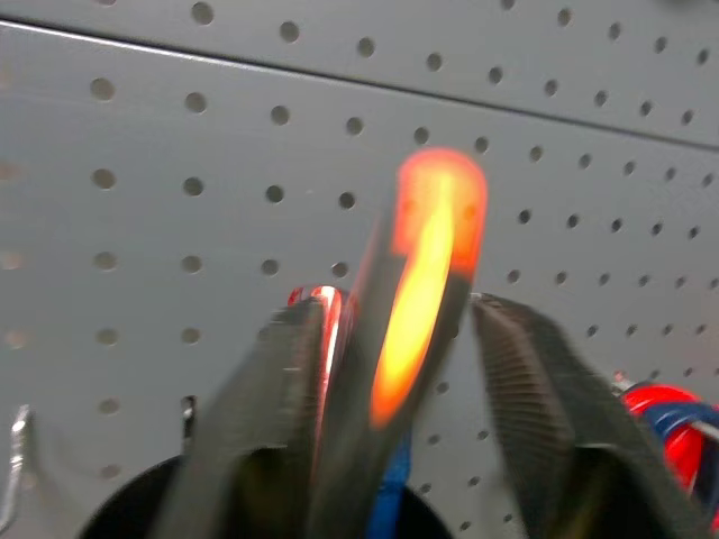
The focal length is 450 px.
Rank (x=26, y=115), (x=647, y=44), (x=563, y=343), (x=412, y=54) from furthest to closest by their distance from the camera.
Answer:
(x=647, y=44) → (x=412, y=54) → (x=26, y=115) → (x=563, y=343)

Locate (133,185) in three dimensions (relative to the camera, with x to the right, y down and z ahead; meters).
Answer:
(-0.071, -0.027, 0.137)

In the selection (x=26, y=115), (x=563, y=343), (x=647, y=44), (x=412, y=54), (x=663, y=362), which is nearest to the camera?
(x=563, y=343)

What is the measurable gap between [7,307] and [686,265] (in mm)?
288

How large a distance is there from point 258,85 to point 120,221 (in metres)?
0.062

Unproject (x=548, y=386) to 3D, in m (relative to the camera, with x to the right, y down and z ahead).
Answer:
(0.029, 0.018, 0.067)

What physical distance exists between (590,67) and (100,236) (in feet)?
0.638

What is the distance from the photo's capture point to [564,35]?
0.172 meters

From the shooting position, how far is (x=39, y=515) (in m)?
0.151

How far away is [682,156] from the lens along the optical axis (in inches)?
8.07

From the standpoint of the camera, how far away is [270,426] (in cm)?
6.2

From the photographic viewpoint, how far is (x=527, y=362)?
0.072 m

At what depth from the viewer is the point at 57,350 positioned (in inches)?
5.59

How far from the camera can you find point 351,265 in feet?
0.535

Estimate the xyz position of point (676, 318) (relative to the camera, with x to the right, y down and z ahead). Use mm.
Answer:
(166, 24, 229)

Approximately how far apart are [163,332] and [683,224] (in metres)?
0.239

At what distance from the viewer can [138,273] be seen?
0.144 m

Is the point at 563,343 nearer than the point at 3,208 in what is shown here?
Yes

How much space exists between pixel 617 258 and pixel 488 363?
0.155 m

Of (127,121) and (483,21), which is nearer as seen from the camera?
(127,121)

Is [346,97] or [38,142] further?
[346,97]

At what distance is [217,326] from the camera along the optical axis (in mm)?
155

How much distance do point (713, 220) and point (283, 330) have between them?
240 mm
